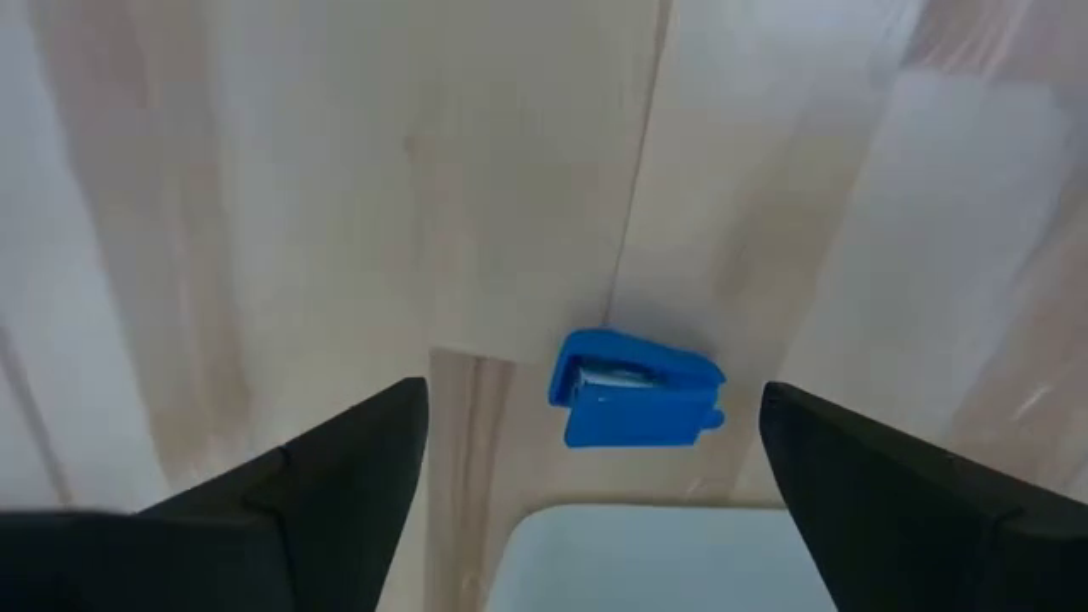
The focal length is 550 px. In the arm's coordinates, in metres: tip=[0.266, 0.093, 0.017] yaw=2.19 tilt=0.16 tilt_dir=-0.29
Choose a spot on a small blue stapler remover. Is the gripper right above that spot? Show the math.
Small blue stapler remover: at (636, 385)
Where the gripper would land: (602, 385)
Error right in the image: about 0.007 m
Error up in the image: about -0.002 m
Image right, in the arm's axes = (cos(yaw), sin(yaw)) = (cos(2.19), sin(2.19)) = (-0.580, 0.814)
Image up, in the arm's axes = (-sin(yaw), cos(yaw)) = (-0.814, -0.580)
Move = error right * image right + error up * image up = 0.007 * (-0.580, 0.814) + (-0.002) * (-0.814, -0.580) = (-0.002, 0.007) m
Goal = tip + move = (0.266, 0.093) + (-0.002, 0.007) = (0.264, 0.100) m
Distance to move = sqrt((-0.002)^2 + 0.007^2) = 0.007 m
Lined up (within 0.02 m)? 0.007 < 0.02, so yes
